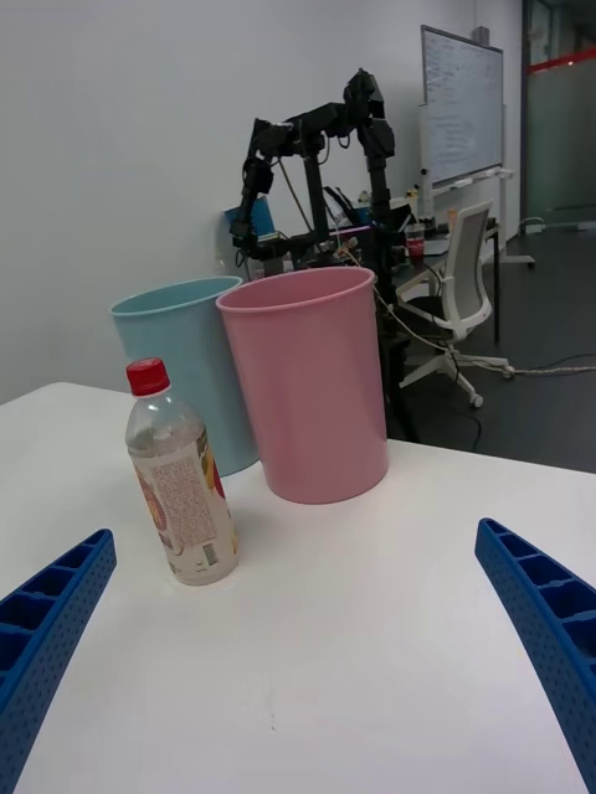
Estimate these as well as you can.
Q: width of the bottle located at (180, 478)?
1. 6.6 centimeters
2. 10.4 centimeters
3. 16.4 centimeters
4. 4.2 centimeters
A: 1
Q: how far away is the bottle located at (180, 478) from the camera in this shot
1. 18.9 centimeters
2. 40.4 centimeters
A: 2
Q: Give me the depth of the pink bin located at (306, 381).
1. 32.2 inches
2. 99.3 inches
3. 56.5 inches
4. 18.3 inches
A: 4
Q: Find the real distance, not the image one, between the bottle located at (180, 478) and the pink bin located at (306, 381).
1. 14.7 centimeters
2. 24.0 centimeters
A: 1
